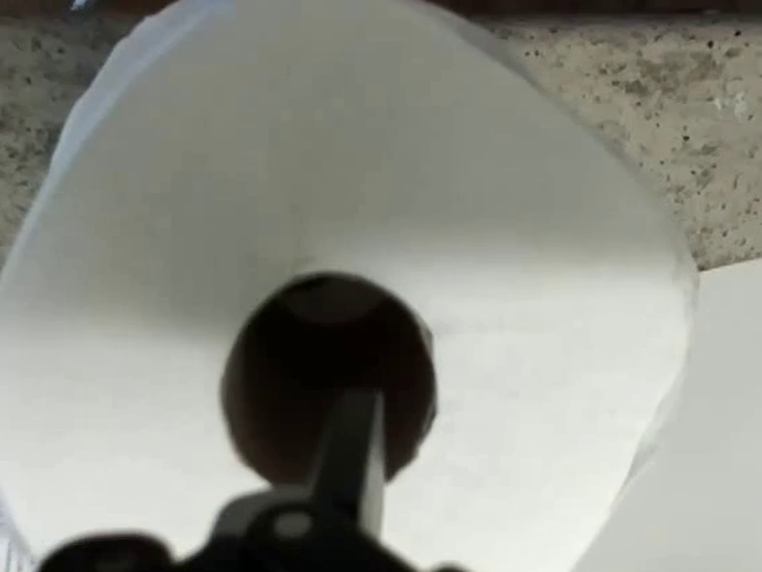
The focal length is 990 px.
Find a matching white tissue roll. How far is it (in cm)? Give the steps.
Position in the image: (310, 138)
Endpoints: (14, 247), (689, 320)
Size in pixels = sqrt((689 - 14)**2 + (320 - 247)**2) = 679 px
Real size ~ 11.8 cm
Depth = focal length * real size / size in pixels = 990 * 11.8 / 679 = 17.2 cm
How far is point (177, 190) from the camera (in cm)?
16.4
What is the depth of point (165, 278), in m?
0.168
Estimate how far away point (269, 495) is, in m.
0.122
